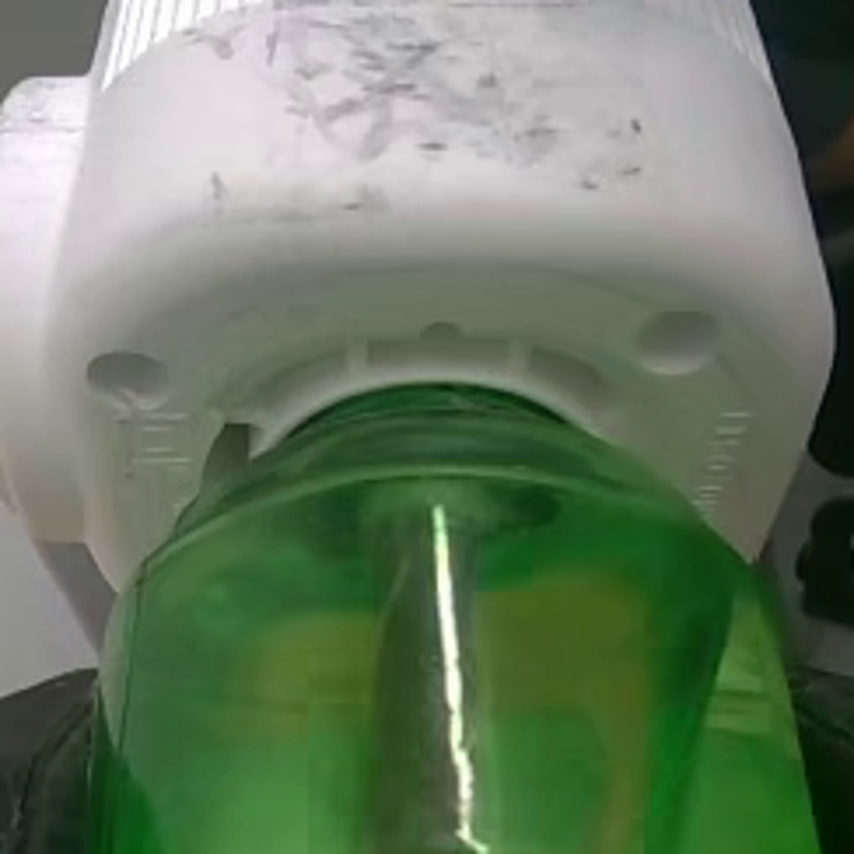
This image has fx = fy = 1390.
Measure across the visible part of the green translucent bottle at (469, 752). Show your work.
Actual span ~ 3.8 cm
Endpoints: (96, 752), (796, 752)
Span in the image = 796 - 96 = 700 px
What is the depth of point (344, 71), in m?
0.084
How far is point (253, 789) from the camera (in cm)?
6.8
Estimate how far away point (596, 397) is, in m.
0.090
